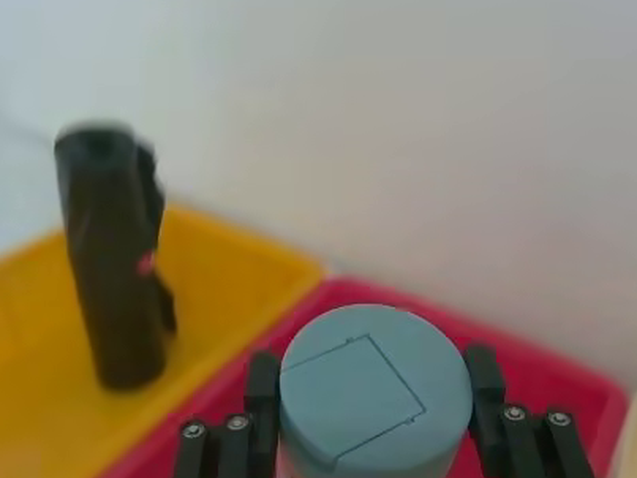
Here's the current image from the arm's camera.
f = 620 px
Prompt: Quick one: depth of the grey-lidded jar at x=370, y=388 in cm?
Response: I'd estimate 15.5 centimetres.

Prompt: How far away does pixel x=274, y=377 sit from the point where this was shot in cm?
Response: Pixel x=274, y=377 sits about 16.0 centimetres away.

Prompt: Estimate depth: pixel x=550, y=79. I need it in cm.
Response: Its depth is about 34.3 centimetres.

